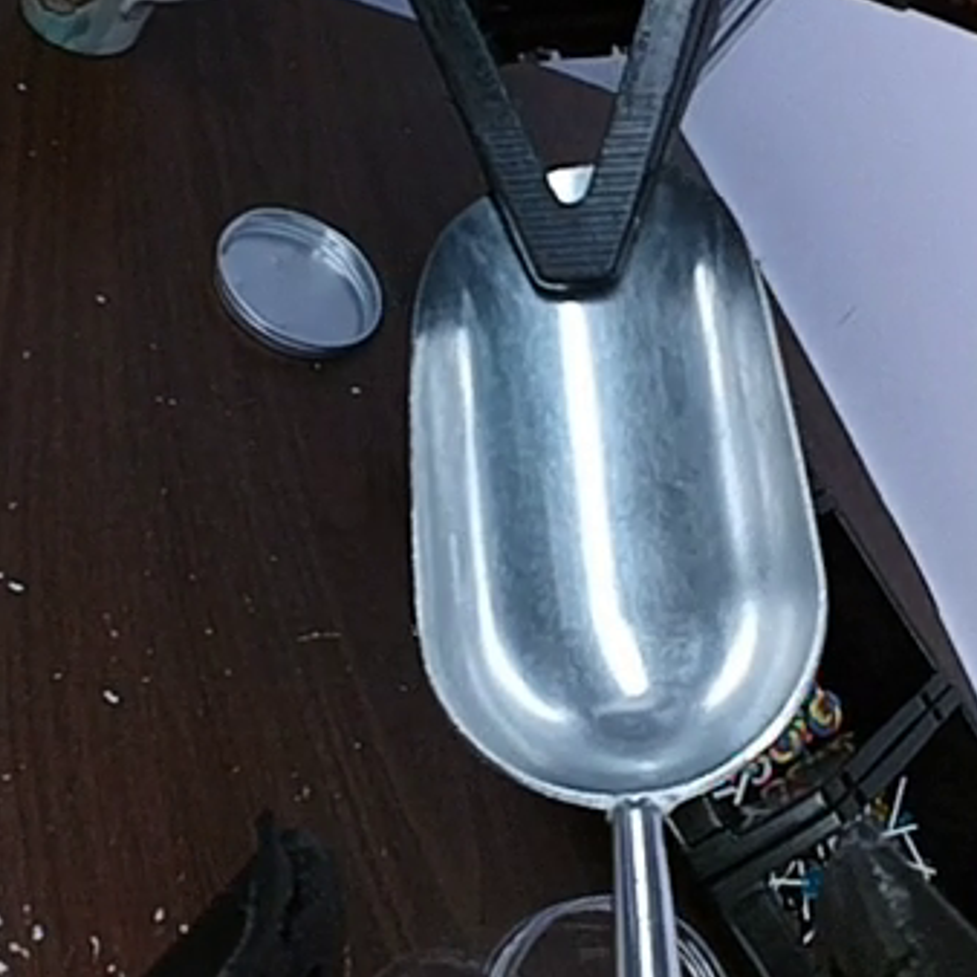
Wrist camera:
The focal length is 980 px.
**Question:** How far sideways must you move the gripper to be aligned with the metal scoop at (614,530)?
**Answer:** 7 mm right

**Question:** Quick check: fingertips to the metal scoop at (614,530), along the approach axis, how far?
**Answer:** 72 mm

